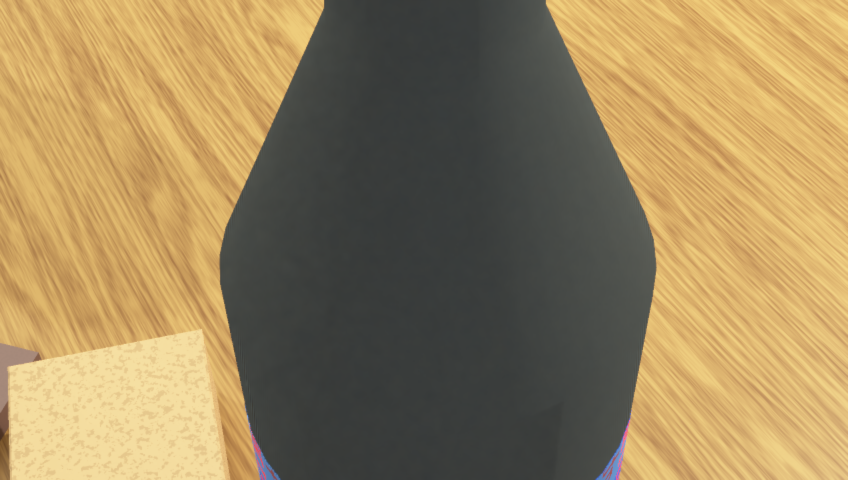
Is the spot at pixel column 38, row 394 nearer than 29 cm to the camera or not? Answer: nope
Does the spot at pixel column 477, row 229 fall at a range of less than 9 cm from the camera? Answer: nope
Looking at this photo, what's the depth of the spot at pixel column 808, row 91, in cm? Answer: 52.5 cm
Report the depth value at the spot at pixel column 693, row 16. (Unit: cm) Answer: 56.1 cm
